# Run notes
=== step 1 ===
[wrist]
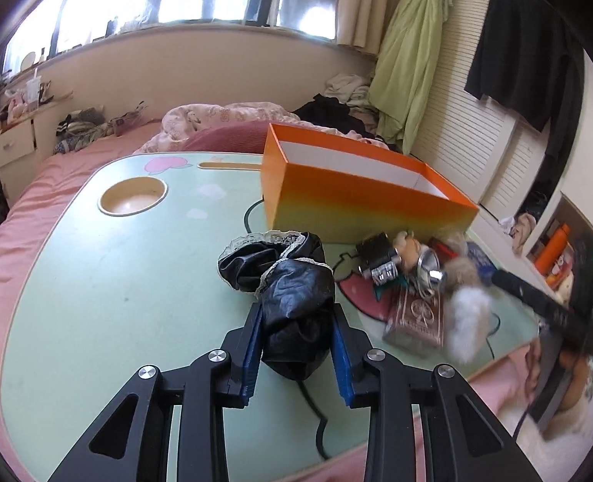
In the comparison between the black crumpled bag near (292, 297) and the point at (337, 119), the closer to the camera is the black crumpled bag near (292, 297).
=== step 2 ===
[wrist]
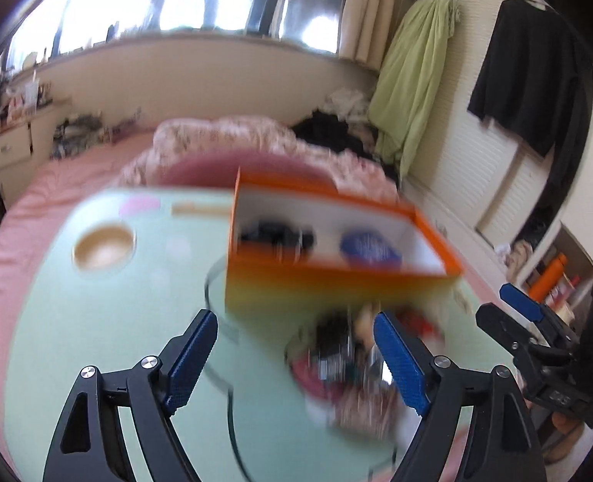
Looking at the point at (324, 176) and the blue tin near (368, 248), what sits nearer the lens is the blue tin near (368, 248).
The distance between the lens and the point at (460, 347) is 207 millimetres.
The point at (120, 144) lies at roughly 859 millimetres from the camera.
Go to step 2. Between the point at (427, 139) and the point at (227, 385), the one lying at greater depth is the point at (427, 139).
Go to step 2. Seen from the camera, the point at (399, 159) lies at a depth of 1047 millimetres.
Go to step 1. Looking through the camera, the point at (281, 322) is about 92 millimetres away.
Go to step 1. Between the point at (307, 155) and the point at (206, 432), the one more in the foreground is the point at (206, 432).
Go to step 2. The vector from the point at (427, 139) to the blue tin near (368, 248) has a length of 1023 millimetres.
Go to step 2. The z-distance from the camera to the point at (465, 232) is 809 millimetres.
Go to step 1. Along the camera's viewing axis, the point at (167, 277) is 149 millimetres out.
